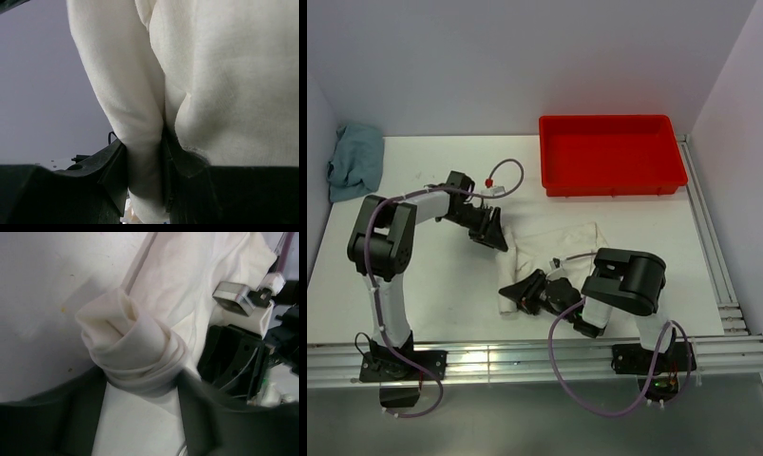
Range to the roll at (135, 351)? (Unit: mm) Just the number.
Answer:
106
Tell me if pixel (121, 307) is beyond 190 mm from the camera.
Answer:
no
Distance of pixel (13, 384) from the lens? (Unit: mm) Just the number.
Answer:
105
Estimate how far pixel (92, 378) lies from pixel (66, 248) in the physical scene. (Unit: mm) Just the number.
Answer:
79
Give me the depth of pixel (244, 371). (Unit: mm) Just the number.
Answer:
218
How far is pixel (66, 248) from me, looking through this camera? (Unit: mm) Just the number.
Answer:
107
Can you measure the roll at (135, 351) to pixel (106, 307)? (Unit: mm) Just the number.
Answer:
30
